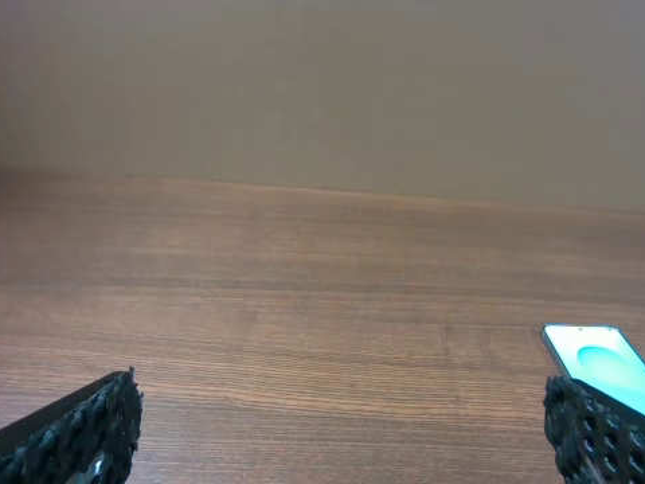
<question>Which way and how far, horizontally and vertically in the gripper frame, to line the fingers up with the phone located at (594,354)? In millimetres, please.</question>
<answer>Right: 199 millimetres, then down: 164 millimetres</answer>
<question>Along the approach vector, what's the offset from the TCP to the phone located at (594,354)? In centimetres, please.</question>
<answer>20.7 centimetres</answer>
